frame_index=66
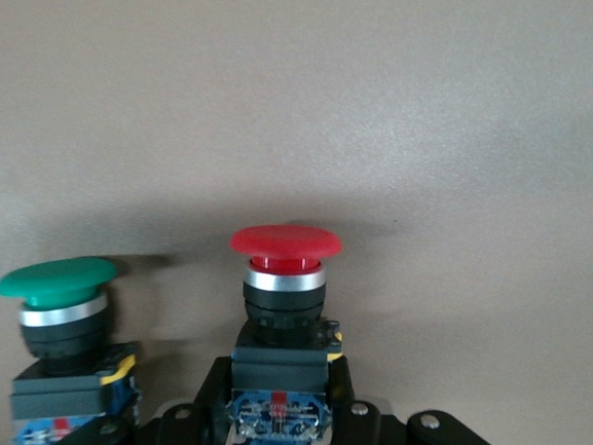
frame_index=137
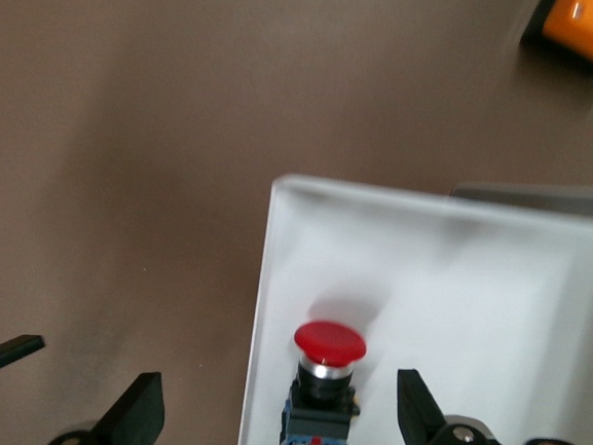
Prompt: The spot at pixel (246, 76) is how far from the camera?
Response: 35.2 cm

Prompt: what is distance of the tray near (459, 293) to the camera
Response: 21.6 cm

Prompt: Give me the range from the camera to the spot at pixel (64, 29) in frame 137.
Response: 34.4 cm

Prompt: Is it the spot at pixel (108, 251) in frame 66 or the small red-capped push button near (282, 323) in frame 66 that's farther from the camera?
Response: the spot at pixel (108, 251) in frame 66

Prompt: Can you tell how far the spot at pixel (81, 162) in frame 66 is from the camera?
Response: 16.6 cm

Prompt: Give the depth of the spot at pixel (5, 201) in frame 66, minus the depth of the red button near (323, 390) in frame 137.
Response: -3.8 cm

